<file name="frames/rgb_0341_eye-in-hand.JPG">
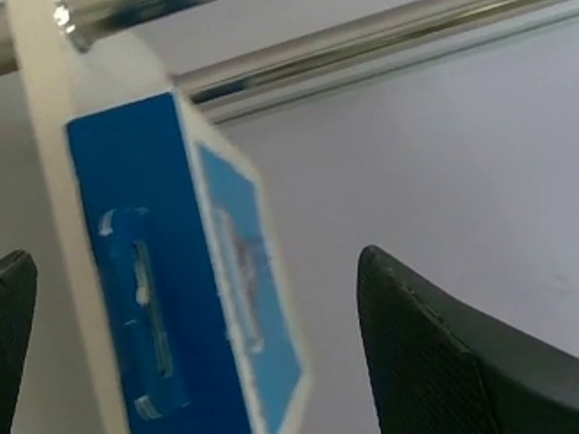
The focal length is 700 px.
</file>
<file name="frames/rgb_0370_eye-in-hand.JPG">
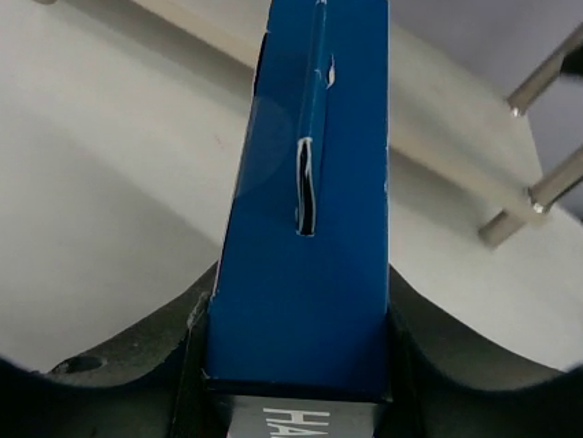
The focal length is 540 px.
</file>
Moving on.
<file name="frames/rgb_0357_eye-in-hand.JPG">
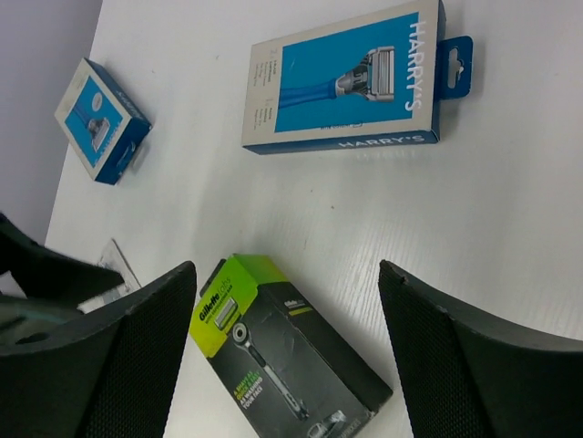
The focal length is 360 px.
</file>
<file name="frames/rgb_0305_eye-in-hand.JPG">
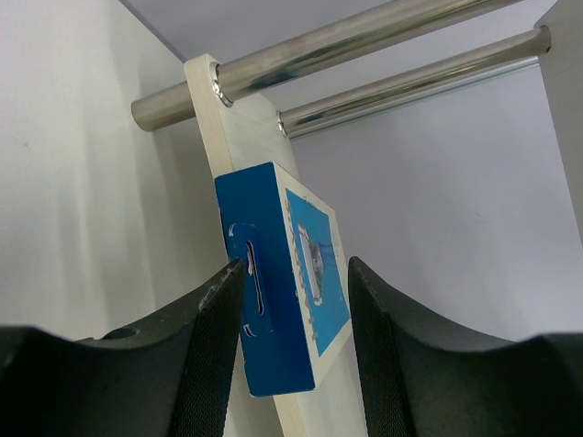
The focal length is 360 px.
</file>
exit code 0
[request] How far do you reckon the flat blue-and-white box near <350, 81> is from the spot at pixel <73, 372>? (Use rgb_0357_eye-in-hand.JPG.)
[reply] 30cm
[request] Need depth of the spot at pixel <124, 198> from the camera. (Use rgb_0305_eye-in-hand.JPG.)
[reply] 22cm
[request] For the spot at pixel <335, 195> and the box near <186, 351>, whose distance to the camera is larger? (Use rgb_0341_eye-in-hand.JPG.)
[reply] the spot at pixel <335, 195>
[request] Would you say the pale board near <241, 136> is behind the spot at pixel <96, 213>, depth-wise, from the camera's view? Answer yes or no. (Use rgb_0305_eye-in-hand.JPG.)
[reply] yes
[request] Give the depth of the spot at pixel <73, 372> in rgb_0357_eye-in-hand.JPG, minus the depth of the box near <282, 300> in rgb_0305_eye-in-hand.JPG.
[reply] -10cm
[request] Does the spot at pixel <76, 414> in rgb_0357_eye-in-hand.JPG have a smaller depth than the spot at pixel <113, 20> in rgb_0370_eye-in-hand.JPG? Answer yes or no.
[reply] yes
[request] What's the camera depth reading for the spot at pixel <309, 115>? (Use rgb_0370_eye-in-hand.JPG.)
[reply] 12cm
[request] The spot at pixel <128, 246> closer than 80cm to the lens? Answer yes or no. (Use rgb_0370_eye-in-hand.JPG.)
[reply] yes
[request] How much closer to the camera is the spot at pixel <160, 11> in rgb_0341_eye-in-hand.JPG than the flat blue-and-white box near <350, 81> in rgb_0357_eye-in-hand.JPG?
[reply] 8cm
